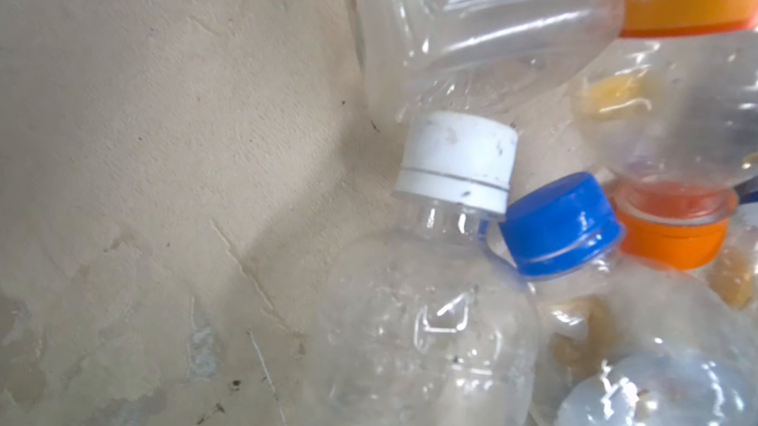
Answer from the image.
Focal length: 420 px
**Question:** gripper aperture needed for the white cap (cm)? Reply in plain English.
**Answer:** Just about 2.8 cm.

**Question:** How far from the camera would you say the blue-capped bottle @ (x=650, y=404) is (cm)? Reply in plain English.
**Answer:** It's roughly 10.8 cm from the lens.

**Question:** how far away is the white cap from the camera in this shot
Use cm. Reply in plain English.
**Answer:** I'd estimate 10.5 cm.

